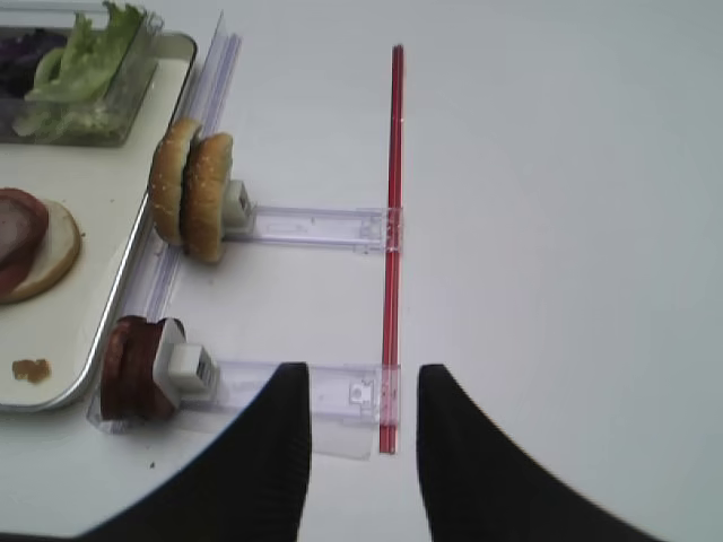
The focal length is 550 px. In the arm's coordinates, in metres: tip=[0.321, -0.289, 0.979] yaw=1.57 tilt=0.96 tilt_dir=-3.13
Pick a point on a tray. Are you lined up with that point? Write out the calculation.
Tray: pixel (59, 326)
Going straight down, the gripper lands at: (367, 519)
Error right in the image ≈ -0.209 m
Error up in the image ≈ 0.119 m
Image right, in the arm's axes = (cos(yaw), sin(yaw)) = (cos(1.57), sin(1.57)) = (0.001, 1.000)
Image up, in the arm's axes = (-sin(yaw), cos(yaw)) = (-1.000, 0.001)
Move = error right × image right + error up × image up = -0.209 × (0.001, 1.000) + 0.119 × (-1.000, 0.001) = (-0.119, -0.209) m
New position = tip + move = (0.321, -0.289) + (-0.119, -0.209) = (0.202, -0.498) m
Distance to move = √((-0.119)² + (-0.209)²) = 0.241 m
Lined up (within 0.02 m)? 0.241 ≥ 0.02, so no
